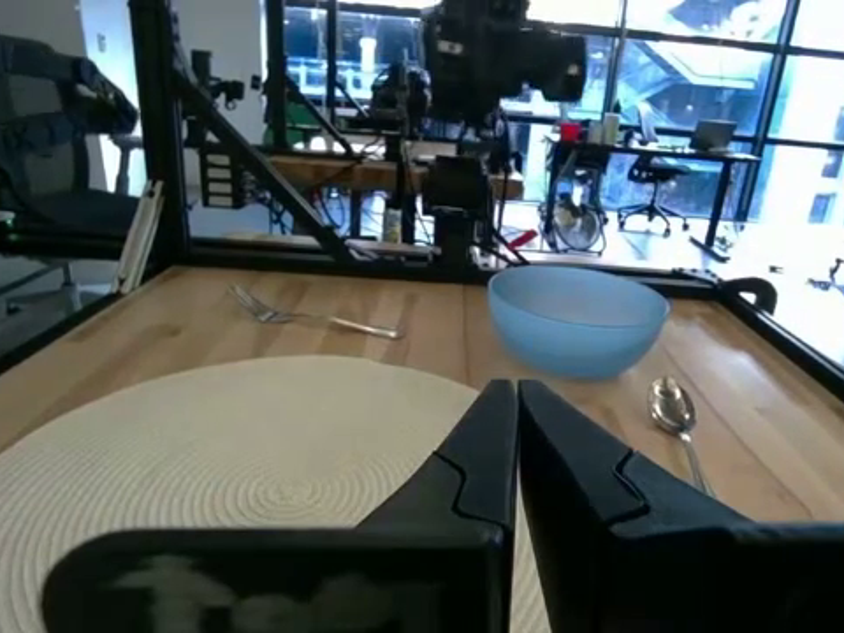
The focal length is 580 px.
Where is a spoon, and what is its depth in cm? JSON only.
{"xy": [670, 401], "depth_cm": 46.7}
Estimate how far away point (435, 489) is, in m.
0.065
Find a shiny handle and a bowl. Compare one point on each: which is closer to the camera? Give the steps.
Shiny handle: pixel (384, 333), depth ≈ 58.6 cm
Bowl: pixel (556, 331), depth ≈ 49.2 cm
Comparison: 49.2 < 58.6
Closer: bowl
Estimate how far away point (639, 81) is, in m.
4.241
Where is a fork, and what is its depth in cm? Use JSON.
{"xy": [262, 313], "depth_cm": 60.7}
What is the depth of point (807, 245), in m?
4.370
